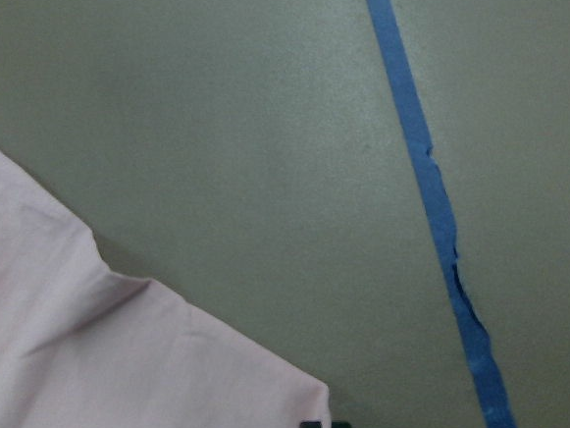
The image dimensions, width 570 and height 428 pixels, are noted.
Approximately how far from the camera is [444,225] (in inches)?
6.92

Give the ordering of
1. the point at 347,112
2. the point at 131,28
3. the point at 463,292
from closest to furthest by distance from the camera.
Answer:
the point at 463,292 < the point at 347,112 < the point at 131,28

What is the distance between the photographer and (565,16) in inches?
7.48

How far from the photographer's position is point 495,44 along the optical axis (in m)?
0.190

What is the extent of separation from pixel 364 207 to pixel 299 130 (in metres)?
0.043

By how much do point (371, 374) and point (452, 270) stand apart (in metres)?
0.049

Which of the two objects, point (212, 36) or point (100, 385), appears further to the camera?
point (212, 36)

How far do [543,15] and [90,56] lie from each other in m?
0.202

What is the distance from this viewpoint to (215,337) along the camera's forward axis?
0.575ft

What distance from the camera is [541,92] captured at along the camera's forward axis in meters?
0.184

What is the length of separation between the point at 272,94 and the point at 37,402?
15.5cm

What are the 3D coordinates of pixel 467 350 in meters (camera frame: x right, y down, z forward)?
(0.066, 0.050, 0.165)

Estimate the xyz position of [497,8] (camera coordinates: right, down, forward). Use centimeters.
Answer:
(9.2, -8.9, 19.4)

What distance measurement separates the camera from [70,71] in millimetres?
209

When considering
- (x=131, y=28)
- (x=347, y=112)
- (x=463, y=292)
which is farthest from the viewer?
(x=131, y=28)

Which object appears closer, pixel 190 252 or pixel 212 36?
pixel 190 252

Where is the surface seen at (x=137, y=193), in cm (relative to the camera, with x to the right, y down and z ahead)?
(-6.2, -0.9, 19.2)

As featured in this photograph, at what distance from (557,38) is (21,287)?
0.246 metres

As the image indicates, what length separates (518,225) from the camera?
0.173 meters

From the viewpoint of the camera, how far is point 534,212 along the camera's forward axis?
6.83 inches

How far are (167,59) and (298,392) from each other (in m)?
0.152

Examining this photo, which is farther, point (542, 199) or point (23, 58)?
point (23, 58)

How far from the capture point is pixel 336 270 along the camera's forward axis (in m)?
0.176
